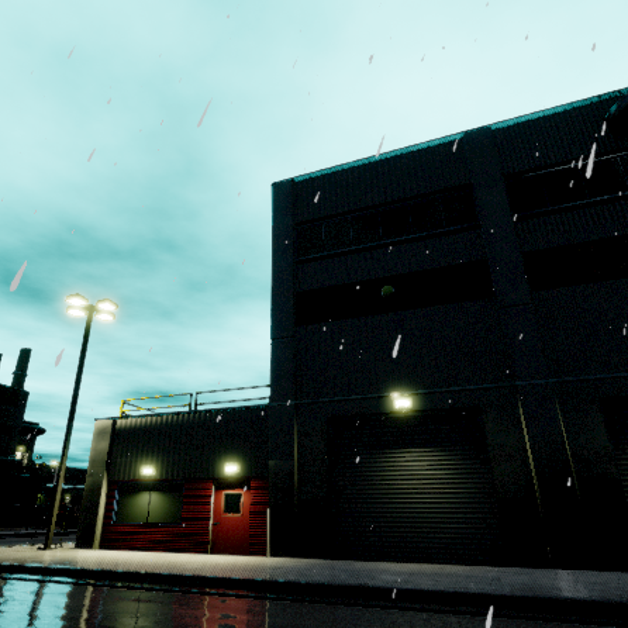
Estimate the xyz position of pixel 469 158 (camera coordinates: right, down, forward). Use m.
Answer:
(5.75, -5.87, 17.64)

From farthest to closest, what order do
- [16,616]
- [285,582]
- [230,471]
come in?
1. [230,471]
2. [285,582]
3. [16,616]

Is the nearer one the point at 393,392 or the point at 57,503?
the point at 393,392

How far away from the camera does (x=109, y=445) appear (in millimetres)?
17566

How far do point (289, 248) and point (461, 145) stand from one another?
775cm

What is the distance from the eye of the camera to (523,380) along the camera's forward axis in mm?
14053

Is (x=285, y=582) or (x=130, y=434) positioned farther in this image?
(x=130, y=434)

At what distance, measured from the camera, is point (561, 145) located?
55.6 feet

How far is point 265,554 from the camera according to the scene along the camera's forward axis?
14.4 metres

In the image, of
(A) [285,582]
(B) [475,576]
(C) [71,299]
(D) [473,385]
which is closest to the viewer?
(A) [285,582]

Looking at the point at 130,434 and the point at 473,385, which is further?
the point at 130,434

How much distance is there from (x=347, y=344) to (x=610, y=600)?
1021cm

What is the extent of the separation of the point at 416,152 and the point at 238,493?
14.8m

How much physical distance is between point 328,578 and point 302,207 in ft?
46.8

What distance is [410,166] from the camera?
60.9ft

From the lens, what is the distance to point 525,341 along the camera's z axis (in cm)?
1447

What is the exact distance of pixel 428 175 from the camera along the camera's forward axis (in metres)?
18.1

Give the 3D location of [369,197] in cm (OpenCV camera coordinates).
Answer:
(216, -473, 1860)

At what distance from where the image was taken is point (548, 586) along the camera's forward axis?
9.01m

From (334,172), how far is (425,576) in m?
15.4

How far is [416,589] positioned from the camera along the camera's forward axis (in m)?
8.21

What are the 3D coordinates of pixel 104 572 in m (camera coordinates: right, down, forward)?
(-4.90, 6.00, 10.00)

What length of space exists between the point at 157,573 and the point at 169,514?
680cm
